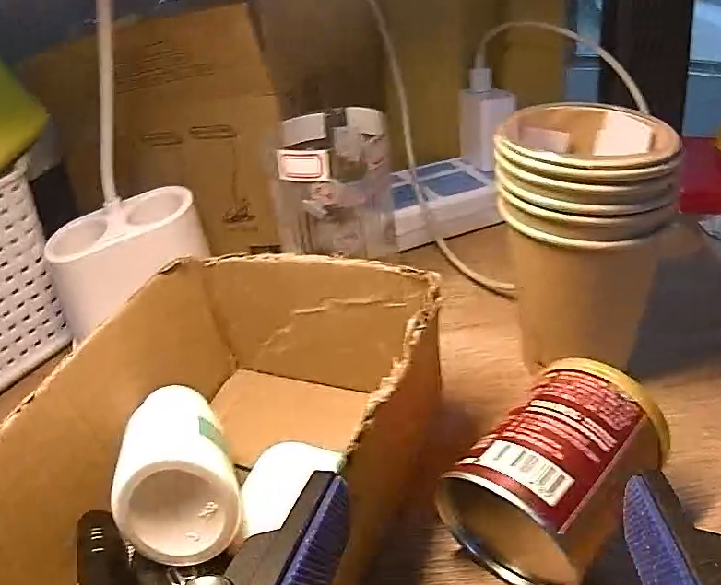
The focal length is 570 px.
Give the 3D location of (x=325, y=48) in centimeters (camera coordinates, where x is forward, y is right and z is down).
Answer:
(35.5, -2.9, -16.2)

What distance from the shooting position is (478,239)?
35.8 centimetres

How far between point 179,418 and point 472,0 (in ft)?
1.071

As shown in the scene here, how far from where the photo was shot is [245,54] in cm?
26.0

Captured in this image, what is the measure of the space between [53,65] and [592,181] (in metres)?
0.290

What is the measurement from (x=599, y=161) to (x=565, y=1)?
0.235 metres

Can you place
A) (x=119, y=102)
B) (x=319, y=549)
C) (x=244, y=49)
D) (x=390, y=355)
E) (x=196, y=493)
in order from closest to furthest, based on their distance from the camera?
1. (x=319, y=549)
2. (x=196, y=493)
3. (x=390, y=355)
4. (x=244, y=49)
5. (x=119, y=102)

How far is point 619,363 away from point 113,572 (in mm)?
218

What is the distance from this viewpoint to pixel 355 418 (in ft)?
0.781

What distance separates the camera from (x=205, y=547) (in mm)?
164

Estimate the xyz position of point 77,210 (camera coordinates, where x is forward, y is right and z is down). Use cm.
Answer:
(34.7, -19.3, -5.6)

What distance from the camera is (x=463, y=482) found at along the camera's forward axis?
0.162m

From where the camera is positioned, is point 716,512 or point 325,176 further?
point 325,176

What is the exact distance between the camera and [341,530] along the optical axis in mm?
111

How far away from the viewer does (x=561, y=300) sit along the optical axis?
20.9 cm

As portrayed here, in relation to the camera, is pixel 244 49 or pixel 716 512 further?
pixel 244 49

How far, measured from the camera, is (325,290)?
0.230 metres

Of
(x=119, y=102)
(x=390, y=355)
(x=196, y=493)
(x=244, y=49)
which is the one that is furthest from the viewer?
(x=119, y=102)

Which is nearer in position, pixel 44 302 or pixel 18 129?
pixel 18 129

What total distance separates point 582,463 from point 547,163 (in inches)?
3.89

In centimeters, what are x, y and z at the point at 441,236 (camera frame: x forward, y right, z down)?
(36.0, 5.1, -3.6)

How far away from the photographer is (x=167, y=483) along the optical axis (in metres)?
0.160

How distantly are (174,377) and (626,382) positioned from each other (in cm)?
18.4
